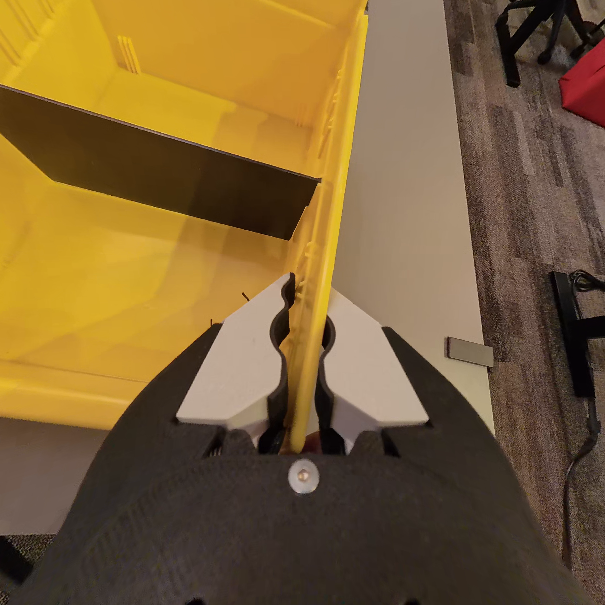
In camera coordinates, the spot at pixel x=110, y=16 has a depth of 19.7 cm.
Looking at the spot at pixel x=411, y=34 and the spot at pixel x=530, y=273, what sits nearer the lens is the spot at pixel x=411, y=34.
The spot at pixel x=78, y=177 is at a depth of 17.9 cm.
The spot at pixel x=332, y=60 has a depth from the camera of 20.2 cm.
